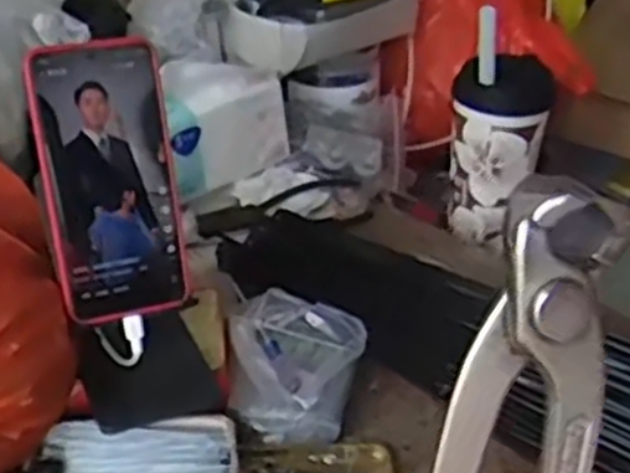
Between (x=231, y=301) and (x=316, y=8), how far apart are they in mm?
335

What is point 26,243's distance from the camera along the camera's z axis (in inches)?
23.39

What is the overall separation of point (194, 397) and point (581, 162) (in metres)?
0.669

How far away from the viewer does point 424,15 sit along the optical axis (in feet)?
3.333

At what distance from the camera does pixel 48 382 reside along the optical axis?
0.546 meters

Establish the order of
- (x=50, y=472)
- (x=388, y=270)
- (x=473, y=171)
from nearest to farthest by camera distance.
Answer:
(x=50, y=472)
(x=388, y=270)
(x=473, y=171)

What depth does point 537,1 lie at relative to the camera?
1.102 m

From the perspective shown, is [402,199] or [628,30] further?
[628,30]

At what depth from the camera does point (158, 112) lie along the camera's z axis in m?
0.584

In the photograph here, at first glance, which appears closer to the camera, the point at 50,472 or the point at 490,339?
the point at 490,339

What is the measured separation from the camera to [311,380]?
2.070 ft

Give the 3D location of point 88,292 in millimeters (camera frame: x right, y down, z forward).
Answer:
(-138, 34, 578)

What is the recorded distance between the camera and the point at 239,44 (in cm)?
91.6

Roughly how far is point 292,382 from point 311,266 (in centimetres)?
16.2

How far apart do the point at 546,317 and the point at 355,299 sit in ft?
1.874

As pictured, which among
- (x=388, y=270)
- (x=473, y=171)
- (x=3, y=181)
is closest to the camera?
(x=3, y=181)

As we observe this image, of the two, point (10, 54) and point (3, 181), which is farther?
point (10, 54)

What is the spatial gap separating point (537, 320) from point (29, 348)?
1.330 ft

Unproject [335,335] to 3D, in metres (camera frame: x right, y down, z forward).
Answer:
(0.015, 0.073, 0.692)

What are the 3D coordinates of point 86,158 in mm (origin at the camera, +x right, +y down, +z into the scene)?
(-136, -46, 570)

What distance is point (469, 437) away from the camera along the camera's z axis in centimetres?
21.7

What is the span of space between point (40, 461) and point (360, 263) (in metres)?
0.309

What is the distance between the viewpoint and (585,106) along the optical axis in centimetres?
99.6
